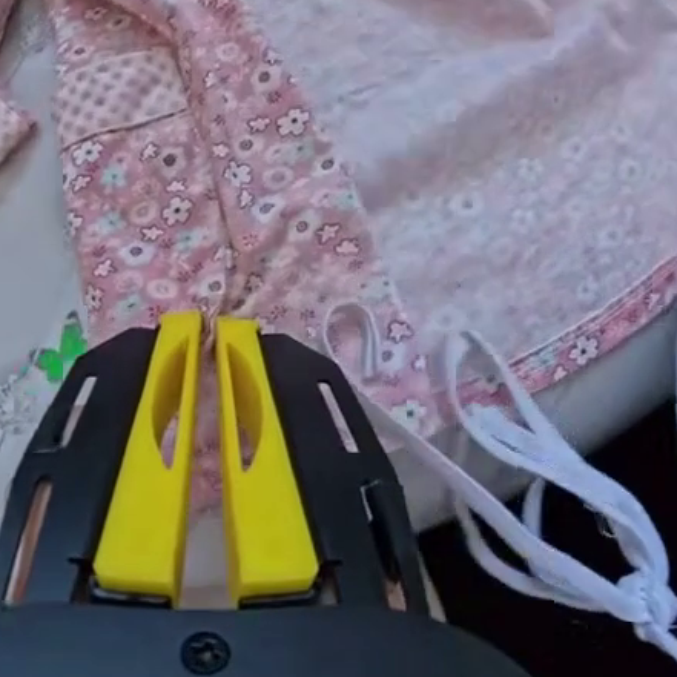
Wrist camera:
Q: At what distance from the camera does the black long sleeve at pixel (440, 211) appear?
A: I can't see the black long sleeve here.
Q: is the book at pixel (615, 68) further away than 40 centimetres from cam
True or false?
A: This photo doesn't show any book.
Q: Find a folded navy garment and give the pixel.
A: I'd need a view that shows the folded navy garment, and this one doesn't.
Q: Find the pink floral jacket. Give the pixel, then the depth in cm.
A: (395, 14), 18.4 centimetres
